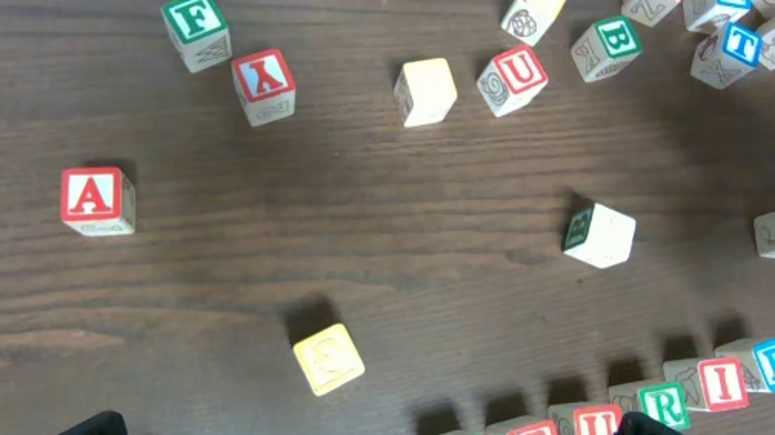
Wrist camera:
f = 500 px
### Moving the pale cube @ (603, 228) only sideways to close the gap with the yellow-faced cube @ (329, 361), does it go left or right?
Left

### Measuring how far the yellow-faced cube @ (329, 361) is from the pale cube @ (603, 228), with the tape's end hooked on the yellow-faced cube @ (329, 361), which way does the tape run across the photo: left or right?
Right

